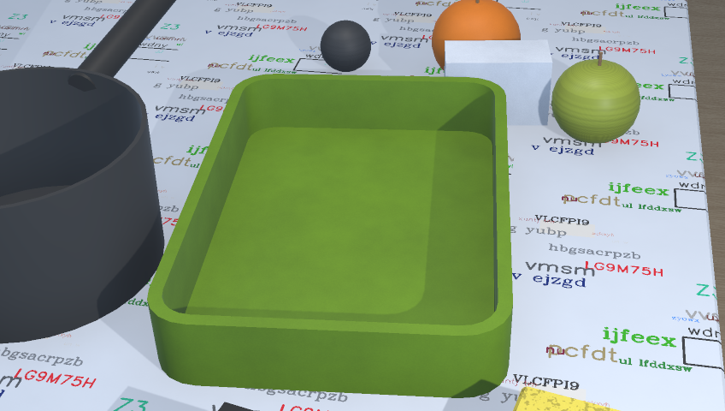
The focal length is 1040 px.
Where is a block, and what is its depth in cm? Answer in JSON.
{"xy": [509, 72], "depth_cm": 77.0}
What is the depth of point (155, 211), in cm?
64.9
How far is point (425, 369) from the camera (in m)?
0.549
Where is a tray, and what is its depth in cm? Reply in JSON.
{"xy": [344, 241], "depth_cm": 67.4}
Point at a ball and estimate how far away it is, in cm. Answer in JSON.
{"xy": [345, 45], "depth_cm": 84.8}
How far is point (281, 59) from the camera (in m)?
0.900
